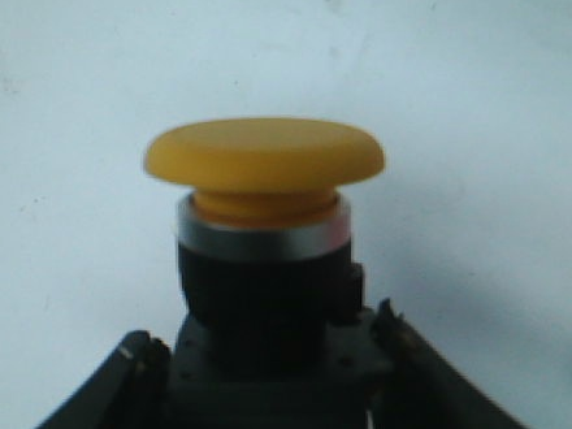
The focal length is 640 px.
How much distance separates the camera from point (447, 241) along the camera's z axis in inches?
9.91

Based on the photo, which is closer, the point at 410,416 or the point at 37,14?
the point at 410,416

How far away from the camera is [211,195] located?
0.096m

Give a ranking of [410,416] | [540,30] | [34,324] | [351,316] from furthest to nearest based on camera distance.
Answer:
[34,324], [540,30], [351,316], [410,416]

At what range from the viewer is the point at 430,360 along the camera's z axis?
9.9 cm

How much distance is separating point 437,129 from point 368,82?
0.105 ft

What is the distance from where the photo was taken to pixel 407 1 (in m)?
0.245

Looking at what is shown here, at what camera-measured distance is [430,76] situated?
24.7 cm

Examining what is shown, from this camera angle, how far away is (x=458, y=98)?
247mm

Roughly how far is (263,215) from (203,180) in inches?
0.41

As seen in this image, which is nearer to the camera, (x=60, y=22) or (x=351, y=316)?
(x=351, y=316)

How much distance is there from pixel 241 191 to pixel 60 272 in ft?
0.636

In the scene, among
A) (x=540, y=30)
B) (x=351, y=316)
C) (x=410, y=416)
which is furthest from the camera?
(x=540, y=30)

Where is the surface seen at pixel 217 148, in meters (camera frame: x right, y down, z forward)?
(-0.010, -0.010, 0.095)

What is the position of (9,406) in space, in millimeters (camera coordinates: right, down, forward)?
(-117, 81, 269)

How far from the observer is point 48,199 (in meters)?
0.260

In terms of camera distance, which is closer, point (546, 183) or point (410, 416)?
point (410, 416)

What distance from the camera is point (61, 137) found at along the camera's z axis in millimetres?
257

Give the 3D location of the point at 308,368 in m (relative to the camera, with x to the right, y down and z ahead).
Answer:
(0.004, 0.024, 0.102)

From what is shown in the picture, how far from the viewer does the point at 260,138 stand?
4.16 inches

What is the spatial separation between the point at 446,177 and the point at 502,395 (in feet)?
0.286
